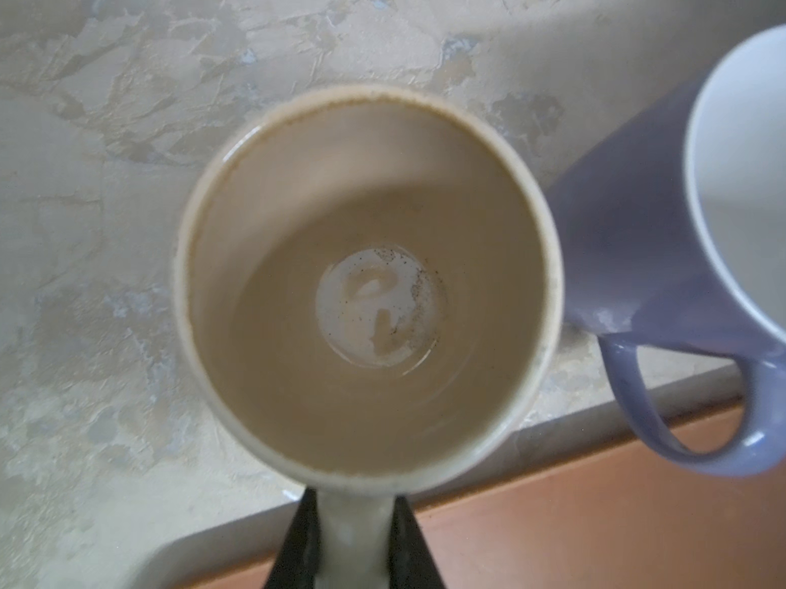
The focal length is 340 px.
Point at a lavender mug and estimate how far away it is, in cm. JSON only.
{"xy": [633, 246], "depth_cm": 10.7}
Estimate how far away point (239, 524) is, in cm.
15.0
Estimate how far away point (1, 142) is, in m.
0.166
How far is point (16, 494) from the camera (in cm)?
14.7
